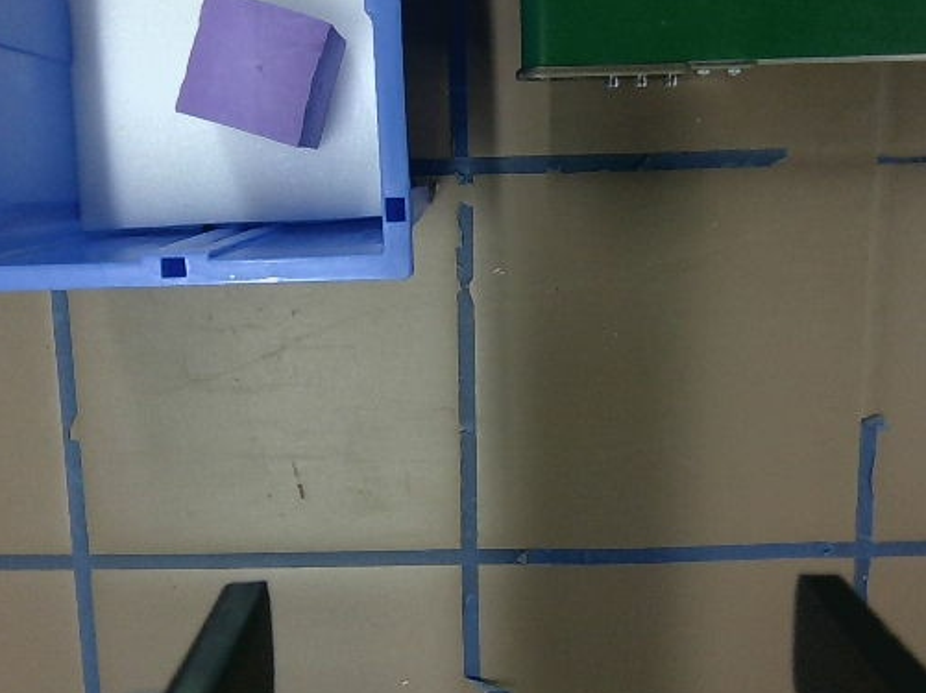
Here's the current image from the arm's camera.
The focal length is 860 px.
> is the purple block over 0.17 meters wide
no
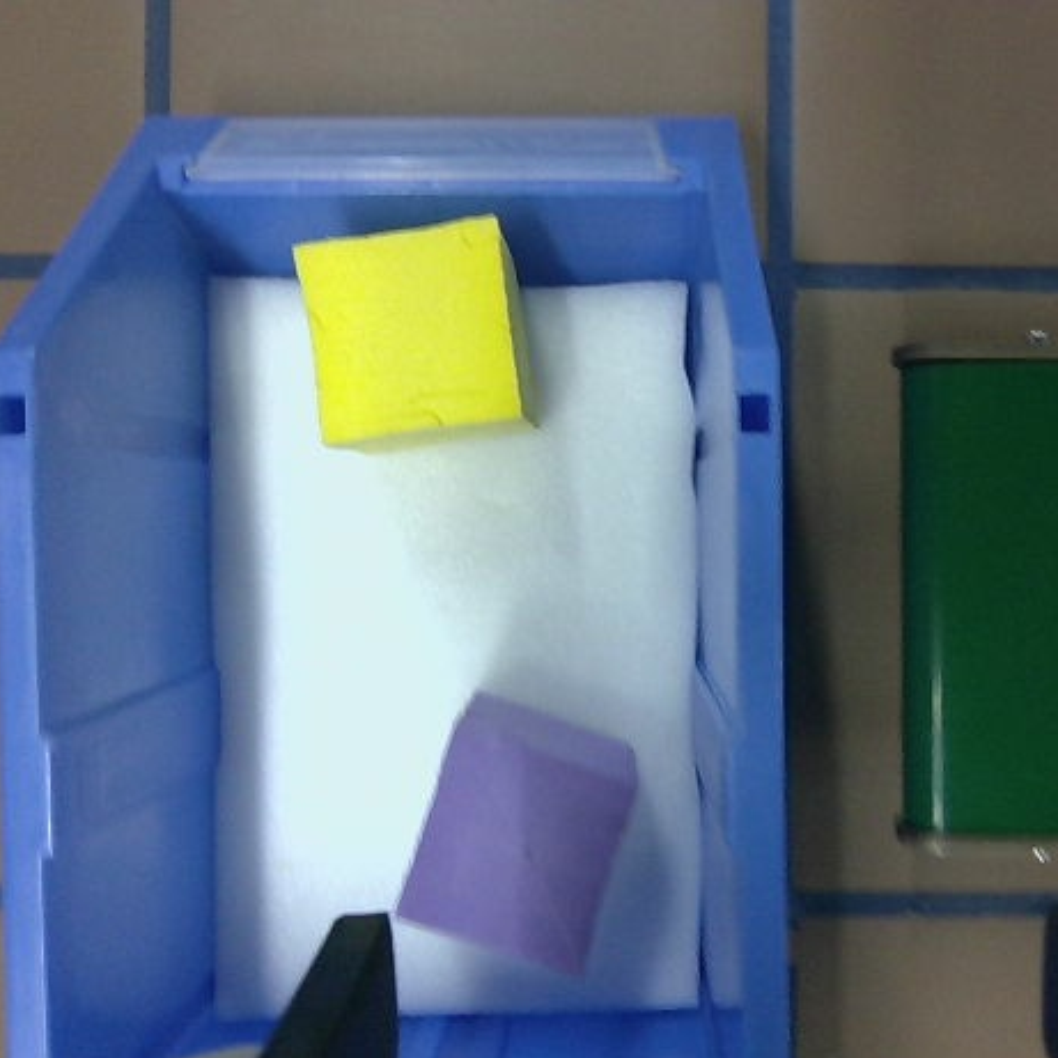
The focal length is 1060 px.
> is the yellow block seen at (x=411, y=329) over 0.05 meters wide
yes
